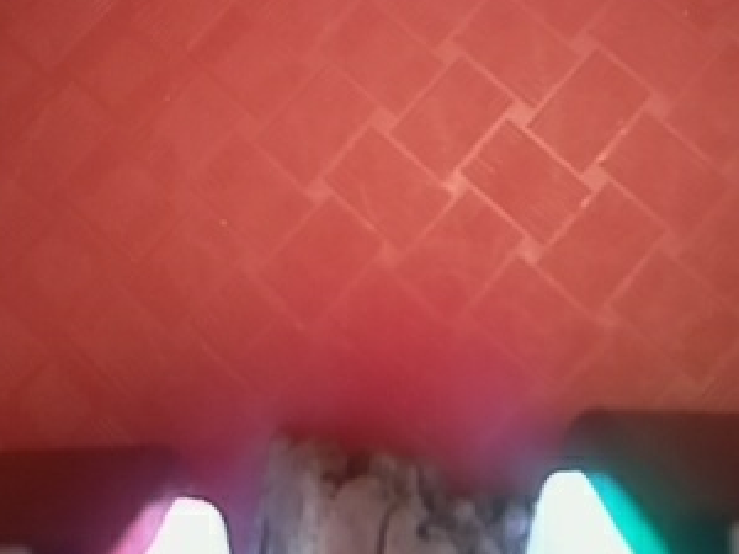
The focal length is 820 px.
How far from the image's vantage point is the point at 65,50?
0.079 m

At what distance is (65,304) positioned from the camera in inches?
3.14

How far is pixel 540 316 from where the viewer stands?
7.5 centimetres

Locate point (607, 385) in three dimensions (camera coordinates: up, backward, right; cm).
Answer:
(-1.0, -7.5, 2.1)

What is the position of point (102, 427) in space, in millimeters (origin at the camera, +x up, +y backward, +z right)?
(-15, -79, -26)

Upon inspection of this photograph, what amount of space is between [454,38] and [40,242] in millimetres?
45

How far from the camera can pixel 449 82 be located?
0.248 feet

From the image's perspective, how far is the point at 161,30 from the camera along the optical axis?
0.078 metres

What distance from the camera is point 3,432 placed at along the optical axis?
8.0 cm

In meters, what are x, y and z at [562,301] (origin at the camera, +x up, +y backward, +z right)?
(-0.002, -0.075, 0.018)

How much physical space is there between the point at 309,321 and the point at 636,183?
0.108 ft

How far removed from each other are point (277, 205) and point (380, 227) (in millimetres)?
10

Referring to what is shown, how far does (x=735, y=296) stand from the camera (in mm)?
73

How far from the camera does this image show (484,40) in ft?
0.247

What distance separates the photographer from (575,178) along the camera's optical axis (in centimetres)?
7.5

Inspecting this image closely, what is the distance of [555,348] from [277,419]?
2.7cm

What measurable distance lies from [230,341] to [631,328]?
3.7 centimetres

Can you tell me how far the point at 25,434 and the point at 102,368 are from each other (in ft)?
0.034
